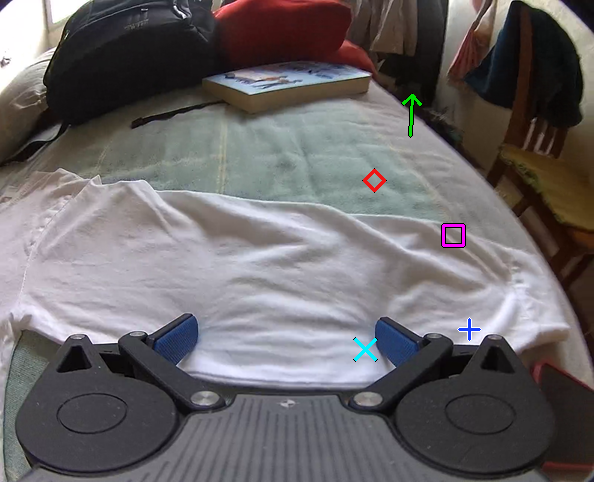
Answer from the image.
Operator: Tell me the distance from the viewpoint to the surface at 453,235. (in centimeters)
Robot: 19
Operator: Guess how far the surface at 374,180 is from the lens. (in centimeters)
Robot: 24
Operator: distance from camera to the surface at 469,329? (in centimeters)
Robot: 14
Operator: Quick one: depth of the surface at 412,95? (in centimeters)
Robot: 148
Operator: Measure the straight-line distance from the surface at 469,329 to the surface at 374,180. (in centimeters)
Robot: 15
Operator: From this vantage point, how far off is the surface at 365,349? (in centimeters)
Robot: 14
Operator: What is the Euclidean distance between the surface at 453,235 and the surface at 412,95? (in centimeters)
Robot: 181
